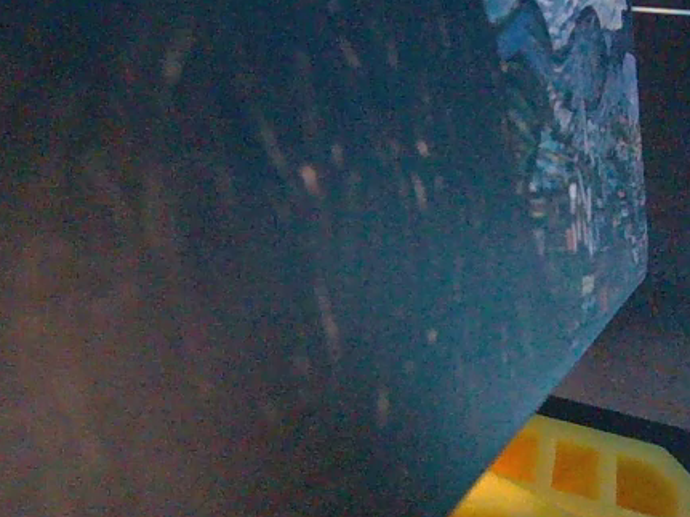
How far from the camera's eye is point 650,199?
587 millimetres

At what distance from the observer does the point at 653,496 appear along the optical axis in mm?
102

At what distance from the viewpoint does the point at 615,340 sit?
637 mm

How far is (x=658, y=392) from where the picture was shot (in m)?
0.627

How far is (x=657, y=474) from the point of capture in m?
0.103

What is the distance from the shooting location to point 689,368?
60.6 cm

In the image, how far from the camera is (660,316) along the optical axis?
60.8 cm

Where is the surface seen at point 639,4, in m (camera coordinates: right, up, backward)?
(0.264, 0.228, -0.550)

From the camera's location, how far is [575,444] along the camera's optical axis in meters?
0.106

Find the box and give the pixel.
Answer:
[152,247]
